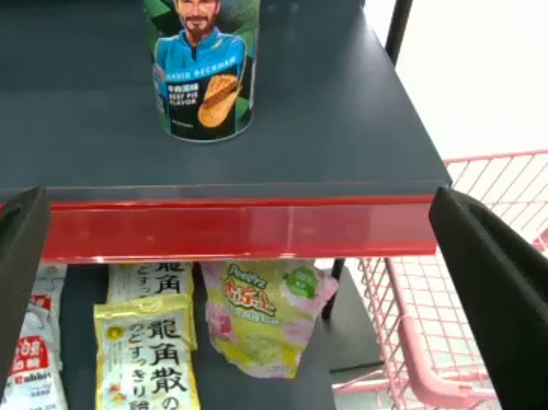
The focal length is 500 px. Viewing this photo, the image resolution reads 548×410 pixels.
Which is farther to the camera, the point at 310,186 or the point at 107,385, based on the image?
the point at 107,385

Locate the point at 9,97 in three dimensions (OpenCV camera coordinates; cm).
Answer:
(-19.1, -7.9, 34.0)

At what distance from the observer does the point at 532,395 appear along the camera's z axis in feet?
0.30

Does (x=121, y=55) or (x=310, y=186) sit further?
(x=121, y=55)

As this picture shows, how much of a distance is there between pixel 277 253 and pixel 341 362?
2.450 ft

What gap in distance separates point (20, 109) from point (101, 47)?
9.9 centimetres

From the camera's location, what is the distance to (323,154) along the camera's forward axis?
30.8 cm

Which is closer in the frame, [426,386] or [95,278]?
[426,386]

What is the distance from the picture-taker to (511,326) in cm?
9.7

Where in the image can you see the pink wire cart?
(417, 345)

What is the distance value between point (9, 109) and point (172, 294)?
372 mm

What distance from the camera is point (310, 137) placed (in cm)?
32.0

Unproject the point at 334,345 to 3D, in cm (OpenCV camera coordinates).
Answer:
(11.5, 27.6, 99.0)

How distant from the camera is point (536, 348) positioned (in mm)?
89

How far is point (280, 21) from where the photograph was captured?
43.8 cm

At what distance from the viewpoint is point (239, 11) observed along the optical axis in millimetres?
262

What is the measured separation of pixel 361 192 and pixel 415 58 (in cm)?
202.2

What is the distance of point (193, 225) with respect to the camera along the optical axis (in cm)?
28.1
